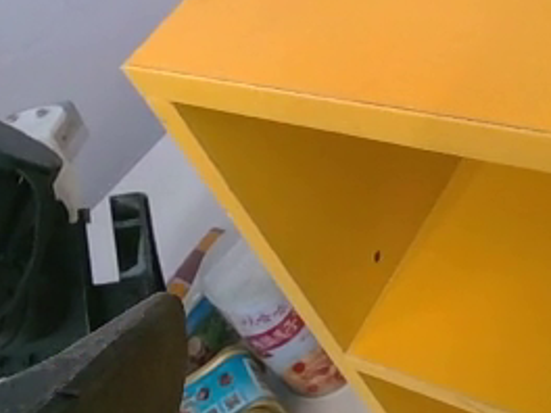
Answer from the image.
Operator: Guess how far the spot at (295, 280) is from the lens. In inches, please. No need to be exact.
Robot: Maybe 12 inches.
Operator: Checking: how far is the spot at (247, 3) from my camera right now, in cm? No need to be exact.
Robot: The spot at (247, 3) sits about 24 centimeters away.
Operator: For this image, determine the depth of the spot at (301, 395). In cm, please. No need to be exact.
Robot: Roughly 56 centimeters from the viewpoint.
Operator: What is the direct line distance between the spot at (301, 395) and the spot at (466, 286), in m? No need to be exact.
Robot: Roughly 0.25 meters.
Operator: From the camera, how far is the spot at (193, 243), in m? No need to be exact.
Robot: Approximately 0.72 meters.
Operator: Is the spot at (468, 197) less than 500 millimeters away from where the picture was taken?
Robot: Yes.
